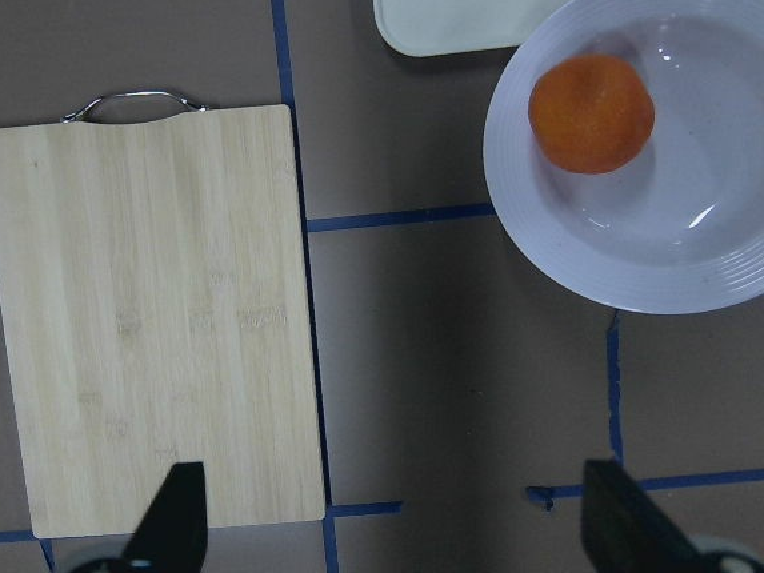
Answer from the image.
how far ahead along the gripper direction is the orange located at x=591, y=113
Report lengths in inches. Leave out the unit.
10
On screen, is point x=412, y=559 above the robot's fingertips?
no
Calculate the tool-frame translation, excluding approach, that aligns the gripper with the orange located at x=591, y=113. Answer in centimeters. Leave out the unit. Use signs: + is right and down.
(15, -12)
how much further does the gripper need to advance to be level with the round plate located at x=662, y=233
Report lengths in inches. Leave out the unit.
13
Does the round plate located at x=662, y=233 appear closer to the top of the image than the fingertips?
yes
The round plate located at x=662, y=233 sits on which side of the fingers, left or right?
right
